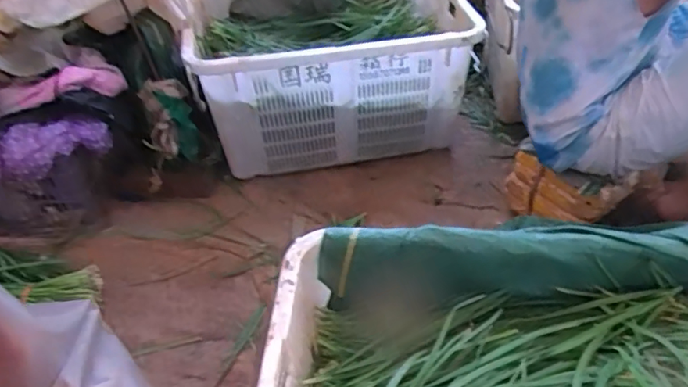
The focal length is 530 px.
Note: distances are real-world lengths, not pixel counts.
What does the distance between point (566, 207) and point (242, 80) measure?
720 mm

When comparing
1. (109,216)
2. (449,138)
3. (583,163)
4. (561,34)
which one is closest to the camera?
(561,34)

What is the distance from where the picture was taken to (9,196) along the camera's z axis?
3.742 ft

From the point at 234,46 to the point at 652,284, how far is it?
1.04 metres

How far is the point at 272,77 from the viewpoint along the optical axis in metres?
1.12

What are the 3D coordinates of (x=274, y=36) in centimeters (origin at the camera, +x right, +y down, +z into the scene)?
(-17.6, -40.4, 138.8)

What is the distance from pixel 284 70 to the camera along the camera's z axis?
111.7cm

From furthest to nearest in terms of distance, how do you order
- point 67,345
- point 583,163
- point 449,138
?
point 449,138, point 583,163, point 67,345

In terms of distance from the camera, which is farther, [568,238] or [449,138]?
[449,138]

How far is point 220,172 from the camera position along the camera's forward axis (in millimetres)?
1288

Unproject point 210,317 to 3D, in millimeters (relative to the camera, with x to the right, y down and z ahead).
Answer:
(-256, 241, 1035)

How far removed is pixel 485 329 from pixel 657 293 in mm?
262

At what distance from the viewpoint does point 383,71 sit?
3.864 ft

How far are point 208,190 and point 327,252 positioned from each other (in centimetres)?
64.6

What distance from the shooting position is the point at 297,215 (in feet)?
4.13

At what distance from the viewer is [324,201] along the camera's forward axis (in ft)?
4.22

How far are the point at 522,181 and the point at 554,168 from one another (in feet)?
0.44

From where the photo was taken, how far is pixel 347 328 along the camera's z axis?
30.75 inches

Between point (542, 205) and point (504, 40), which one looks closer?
point (542, 205)

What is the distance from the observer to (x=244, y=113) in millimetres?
1188

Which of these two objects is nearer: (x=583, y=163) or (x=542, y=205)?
(x=583, y=163)

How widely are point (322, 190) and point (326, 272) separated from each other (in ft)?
1.88

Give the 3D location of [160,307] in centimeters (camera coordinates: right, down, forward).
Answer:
(-35.5, 22.3, 104.8)
